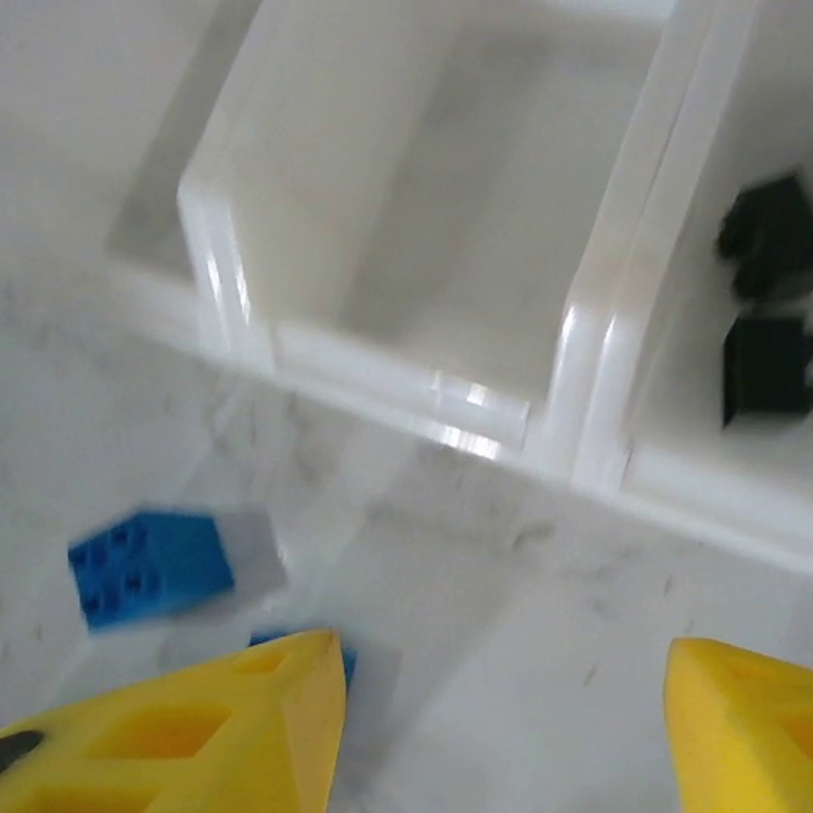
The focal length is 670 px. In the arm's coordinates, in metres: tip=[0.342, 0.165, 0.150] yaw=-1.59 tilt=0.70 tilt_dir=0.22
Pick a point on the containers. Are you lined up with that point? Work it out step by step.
Containers: pixel (468, 407)
Spot straight below the gripper: (586, 615)
Offset right in the picture: about -0.030 m
Offset up in the picture: about 0.062 m
Picture right, in the arm's axes = (cos(yaw), sin(yaw)) = (cos(-1.59), sin(-1.59)) = (-0.019, -1.000)
Picture up, in the arm's axes = (-sin(yaw), cos(yaw)) = (1.000, -0.019)
Move = offset right * picture right + offset up * picture up = -0.030 * (-0.019, -1.000) + 0.062 * (1.000, -0.019) = (0.063, 0.029) m
Goal = tip + move = (0.342, 0.165) + (0.063, 0.029) = (0.405, 0.194) m
Distance to move = sqrt(0.063^2 + 0.029^2) = 0.069 m
Lined up (within 0.02 m)? 0.069 >= 0.02, so no
